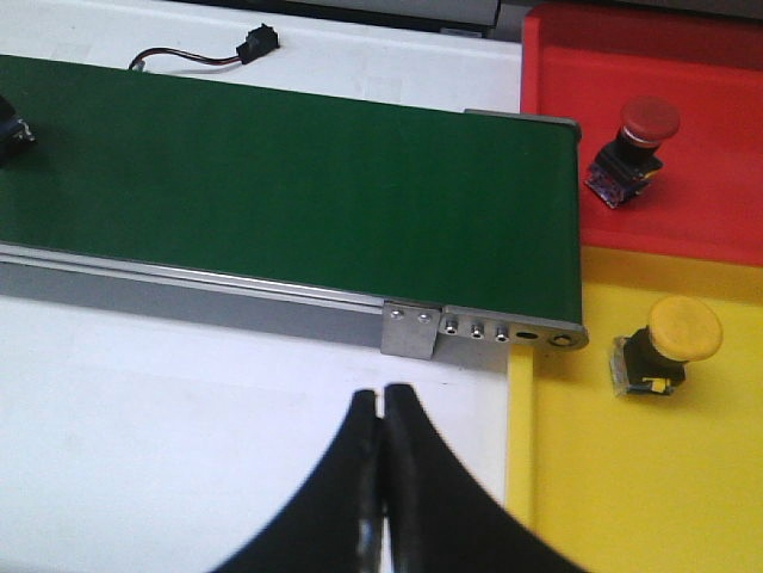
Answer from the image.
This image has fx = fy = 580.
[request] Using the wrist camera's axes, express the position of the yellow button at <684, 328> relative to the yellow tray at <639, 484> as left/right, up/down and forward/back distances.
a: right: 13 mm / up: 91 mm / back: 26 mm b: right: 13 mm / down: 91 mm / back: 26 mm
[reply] a
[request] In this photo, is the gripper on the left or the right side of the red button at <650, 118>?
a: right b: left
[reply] b
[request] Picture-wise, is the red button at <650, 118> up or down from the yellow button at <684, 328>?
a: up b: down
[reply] a
